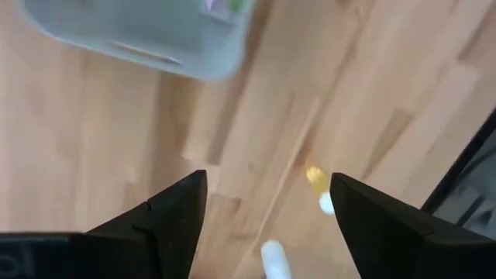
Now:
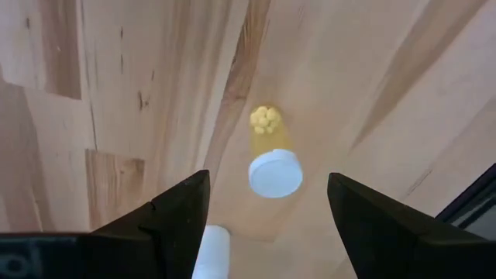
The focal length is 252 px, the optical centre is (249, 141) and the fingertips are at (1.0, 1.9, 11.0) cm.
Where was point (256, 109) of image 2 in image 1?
[310, 168]
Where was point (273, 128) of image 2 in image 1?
[318, 178]
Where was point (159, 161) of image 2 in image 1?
[250, 201]
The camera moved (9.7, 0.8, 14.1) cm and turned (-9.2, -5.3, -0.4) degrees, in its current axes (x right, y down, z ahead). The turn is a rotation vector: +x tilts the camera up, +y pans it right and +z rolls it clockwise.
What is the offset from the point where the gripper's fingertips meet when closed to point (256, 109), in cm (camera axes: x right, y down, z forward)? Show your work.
In image 1: (310, 168)
Lens distortion: small
Corrected for the turn = (310, 168) rotated by (9.2, 5.3, 0.4) degrees = (335, 128)
Disparity in x = 335 - 256 = 79 px
Pixels from centre = 335 - 249 = 86 px
Depth = (focal length * move right - pixels from centre * move ahead) / disparity = (252 * 9.7 - 86 * 14.1) / 79 = (2444.4 - 1212.6) / 79 = 1231.8 / 79 = 15.6 cm
Right of the camera = (x - centre x) * depth / focal length = (256 - 249) * 15.6 / 252 = 0.4 cm
Down from the camera = (y - centre y) * depth / focal length = (109 - 141) * 15.6 / 252 = -2.0 cm
Offset = (right, down, depth) - fingertips = (0.4, -2.0, 15.6) - (1.0, 1.9, 11.0) = (-0.6, -3.9, 4.6) cm
Between the fingers? no
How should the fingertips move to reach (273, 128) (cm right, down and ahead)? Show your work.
In image 1: (318, 178)
Lens distortion: small
Corrected for the turn = (318, 178) rotated by (9.2, 5.3, 0.4) degrees = (343, 138)
Disparity in x = 343 - 273 = 70 px
Pixels from centre = 343 - 249 = 94 px
Depth = (focal length * move right - pixels from centre * move ahead) / disparity = (252 * 9.7 - 94 * 14.1) / 70 = (2444.4 - 1325.4) / 70 = 1119 / 70 = 16.0 cm
Right of the camera = (x - centre x) * depth / focal length = (273 - 249) * 16.0 / 252 = 1.5 cm
Down from the camera = (y - centre y) * depth / focal length = (128 - 141) * 16.0 / 252 = -0.8 cm
Offset = (right, down, depth) - fingertips = (1.5, -0.8, 16.0) - (1.0, 1.9, 11.0) = (0.5, -2.7, 5.0) cm
Between the fingers? no
